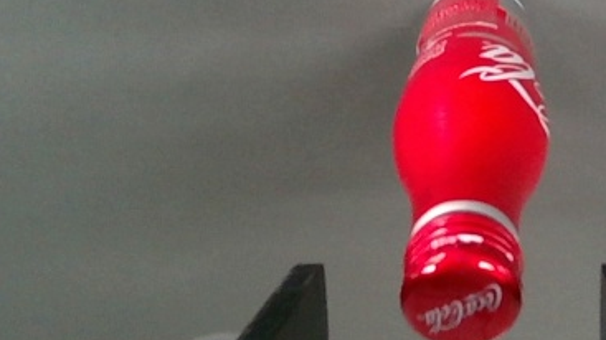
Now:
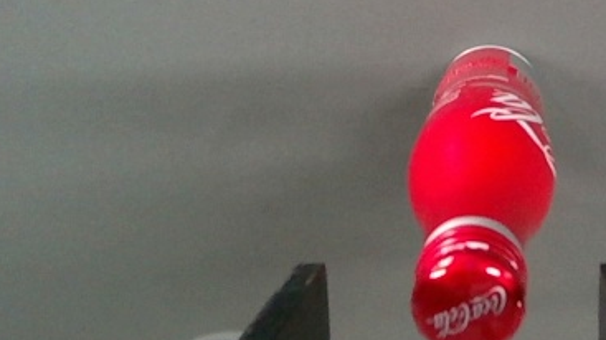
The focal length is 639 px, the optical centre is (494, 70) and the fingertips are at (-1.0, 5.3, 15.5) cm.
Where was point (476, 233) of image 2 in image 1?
[468, 222]
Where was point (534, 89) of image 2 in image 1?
[524, 34]
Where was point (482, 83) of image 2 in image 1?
[470, 33]
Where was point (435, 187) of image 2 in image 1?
[422, 162]
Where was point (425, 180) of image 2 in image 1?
[411, 153]
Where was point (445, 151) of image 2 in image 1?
[432, 118]
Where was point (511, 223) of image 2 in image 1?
[504, 203]
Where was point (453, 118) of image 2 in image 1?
[439, 77]
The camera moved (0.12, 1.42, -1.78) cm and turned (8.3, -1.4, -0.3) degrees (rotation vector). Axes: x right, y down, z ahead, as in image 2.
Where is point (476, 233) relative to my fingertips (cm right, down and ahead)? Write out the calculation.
Match in image 1: (468, 222)
Lens distortion: small
Corrected for the turn = (468, 222) rotated by (-8.3, 1.4, 0.3) degrees = (482, 324)
Parallax in y = 324 - 233 = 91 px
Pixels from centre = 324 - 70 = 254 px
Depth = (focal length * move down - pixels from centre * move ahead) / parallax = (639 * 1.42 - 254 * (-1.78)) / 91 = (907.38 - (-452.12)) / 91 = 1359.5 / 91 = 14.9 cm
Right of the camera = (x - centre x) * depth / focal length = (476 - 494) * 14.9 / 639 = -0.4 cm
Down from the camera = (y - centre y) * depth / focal length = (233 - 70) * 14.9 / 639 = 3.8 cm
Offset = (right, down, depth) - fingertips = (-0.4, 3.8, 14.9) - (-1.0, 5.3, 15.5) = (0.6, -1.5, -0.6) cm
Would closing now pinch that exact spot? maybe
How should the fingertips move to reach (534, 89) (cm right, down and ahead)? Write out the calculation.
Match in image 1: (524, 34)
Lens distortion: small
Corrected for the turn = (524, 34) rotated by (-8.3, 1.4, 0.3) degrees = (540, 127)
Parallax in y = 127 - 89 = 38 px
Pixels from centre = 127 - 70 = 57 px
Depth = (focal length * move down - pixels from centre * move ahead) / parallax = (639 * 1.42 - 57 * (-1.78)) / 38 = (907.38 - (-101.46)) / 38 = 1008.84 / 38 = 26.5 cm
Right of the camera = (x - centre x) * depth / focal length = (534 - 494) * 26.5 / 639 = 1.7 cm
Down from the camera = (y - centre y) * depth / focal length = (89 - 70) * 26.5 / 639 = 0.8 cm
Offset = (right, down, depth) - fingertips = (1.7, 0.8, 26.5) - (-1.0, 5.3, 15.5) = (2.7, -4.5, 11.0) cm
Would closing now pinch that exact spot? no
